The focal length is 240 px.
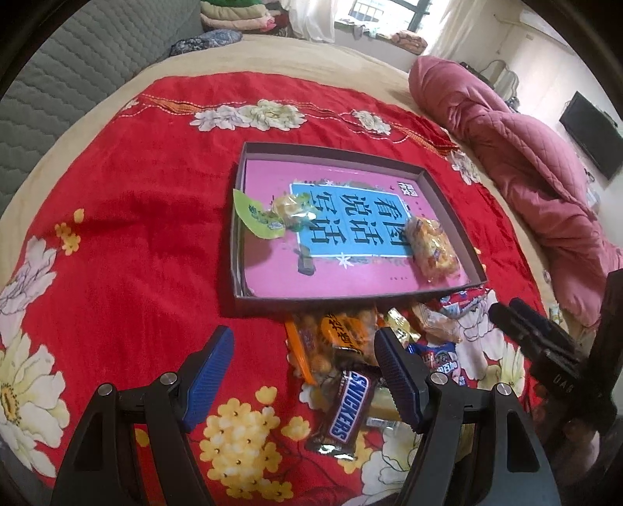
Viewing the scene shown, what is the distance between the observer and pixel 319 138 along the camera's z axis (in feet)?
1.196

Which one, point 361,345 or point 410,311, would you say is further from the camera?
point 410,311

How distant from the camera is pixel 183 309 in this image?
0.182 meters

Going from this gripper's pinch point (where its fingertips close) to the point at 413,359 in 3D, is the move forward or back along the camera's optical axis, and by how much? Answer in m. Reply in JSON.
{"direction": "back", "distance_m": 0.044}

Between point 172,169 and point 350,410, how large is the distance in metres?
0.322

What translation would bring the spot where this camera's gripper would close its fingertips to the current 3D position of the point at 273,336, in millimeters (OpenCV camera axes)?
(-27, 22, 61)

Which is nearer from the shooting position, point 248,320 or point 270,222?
point 248,320

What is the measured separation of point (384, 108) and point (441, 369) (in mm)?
597

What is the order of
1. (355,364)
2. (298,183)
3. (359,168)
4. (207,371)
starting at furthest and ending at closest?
(359,168) > (298,183) > (355,364) > (207,371)

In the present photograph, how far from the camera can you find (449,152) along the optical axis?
46.4cm

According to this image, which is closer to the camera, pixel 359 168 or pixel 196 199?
pixel 196 199

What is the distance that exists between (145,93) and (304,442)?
66.2 centimetres

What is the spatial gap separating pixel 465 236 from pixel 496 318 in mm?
180

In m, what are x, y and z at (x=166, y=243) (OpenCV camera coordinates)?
(-0.142, -0.023, 0.213)

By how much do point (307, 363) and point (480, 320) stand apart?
0.788ft

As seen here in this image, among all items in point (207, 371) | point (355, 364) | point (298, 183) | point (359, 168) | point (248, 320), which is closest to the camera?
point (207, 371)

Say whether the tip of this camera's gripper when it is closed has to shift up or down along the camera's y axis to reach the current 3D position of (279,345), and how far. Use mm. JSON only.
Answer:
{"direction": "down", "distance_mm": 30}

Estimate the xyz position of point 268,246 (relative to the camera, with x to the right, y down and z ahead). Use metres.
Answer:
(-0.038, -0.020, 0.236)

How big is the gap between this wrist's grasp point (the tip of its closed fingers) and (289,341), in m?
0.067

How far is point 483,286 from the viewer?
0.241 metres

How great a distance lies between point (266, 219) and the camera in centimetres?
22.7

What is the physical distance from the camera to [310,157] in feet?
1.047

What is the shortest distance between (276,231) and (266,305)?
0.218 feet

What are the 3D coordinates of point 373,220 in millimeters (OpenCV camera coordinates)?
(85, -59, 292)

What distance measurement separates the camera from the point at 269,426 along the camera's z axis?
5.87 inches

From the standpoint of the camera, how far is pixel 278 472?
126mm

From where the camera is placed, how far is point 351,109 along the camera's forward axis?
45.2 cm
